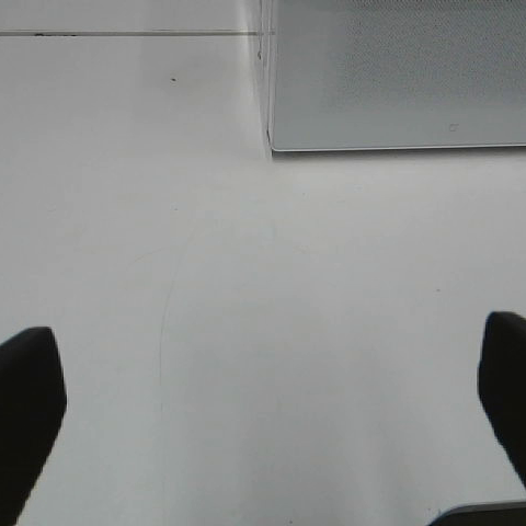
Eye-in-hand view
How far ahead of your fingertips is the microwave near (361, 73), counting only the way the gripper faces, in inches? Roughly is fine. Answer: ~15 in.
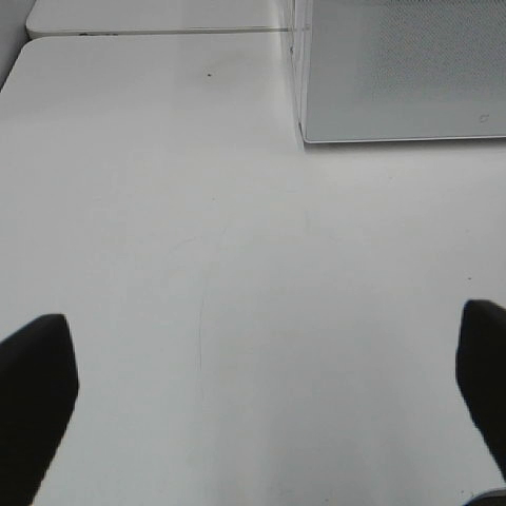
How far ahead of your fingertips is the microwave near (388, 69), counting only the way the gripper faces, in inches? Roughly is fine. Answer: ~15 in.
